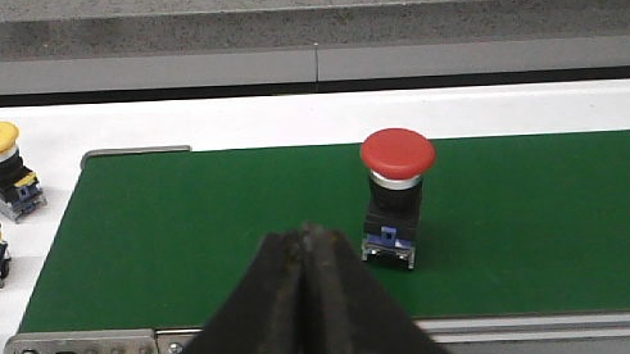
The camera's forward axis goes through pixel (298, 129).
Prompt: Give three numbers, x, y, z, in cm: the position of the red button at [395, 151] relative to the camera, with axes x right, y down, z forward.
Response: [5.1, 1.2, 33.3]

